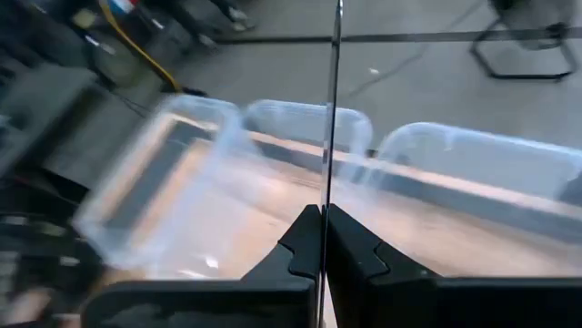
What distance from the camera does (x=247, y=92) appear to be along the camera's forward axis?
2266mm

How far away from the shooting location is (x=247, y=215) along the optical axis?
1.648 ft

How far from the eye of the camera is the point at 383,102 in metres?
1.643

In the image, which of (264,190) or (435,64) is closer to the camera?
(264,190)

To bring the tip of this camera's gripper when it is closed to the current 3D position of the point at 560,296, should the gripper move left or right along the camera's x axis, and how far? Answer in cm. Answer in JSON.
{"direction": "right", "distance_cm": 2.1}

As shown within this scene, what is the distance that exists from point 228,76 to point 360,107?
133.0 centimetres

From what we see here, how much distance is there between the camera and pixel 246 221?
1.629 feet

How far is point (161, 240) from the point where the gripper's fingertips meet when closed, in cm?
30.1

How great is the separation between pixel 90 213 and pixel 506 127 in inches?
58.95

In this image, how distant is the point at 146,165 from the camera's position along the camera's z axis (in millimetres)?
517

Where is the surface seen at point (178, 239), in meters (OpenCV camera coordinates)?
(-0.148, 0.093, 0.369)

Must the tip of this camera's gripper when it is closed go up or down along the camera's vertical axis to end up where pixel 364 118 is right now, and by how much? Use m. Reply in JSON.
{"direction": "up", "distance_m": 0.066}

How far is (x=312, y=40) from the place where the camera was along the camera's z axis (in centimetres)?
225.8

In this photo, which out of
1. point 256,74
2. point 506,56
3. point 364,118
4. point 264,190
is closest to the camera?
point 364,118

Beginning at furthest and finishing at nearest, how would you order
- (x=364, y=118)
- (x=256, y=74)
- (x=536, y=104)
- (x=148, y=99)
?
1. (x=148, y=99)
2. (x=256, y=74)
3. (x=536, y=104)
4. (x=364, y=118)

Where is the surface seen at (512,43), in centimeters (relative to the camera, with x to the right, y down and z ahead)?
(108.7, -61.2, 146.7)

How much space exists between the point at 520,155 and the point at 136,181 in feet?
1.773

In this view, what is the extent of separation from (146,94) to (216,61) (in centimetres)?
78.6

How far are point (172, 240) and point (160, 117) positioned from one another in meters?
0.249

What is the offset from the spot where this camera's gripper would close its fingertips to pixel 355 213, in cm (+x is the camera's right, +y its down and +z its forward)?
(7.3, 5.1, 31.1)

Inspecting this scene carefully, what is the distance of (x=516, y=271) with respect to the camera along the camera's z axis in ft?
1.006

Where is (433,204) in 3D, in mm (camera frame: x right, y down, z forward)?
(175, 51, 377)

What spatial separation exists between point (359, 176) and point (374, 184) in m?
0.029

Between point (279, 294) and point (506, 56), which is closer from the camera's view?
point (279, 294)

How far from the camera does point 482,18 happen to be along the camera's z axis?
1.649 meters

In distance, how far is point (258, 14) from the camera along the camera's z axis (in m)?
2.923

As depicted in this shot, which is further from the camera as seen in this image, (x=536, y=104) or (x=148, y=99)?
(x=148, y=99)
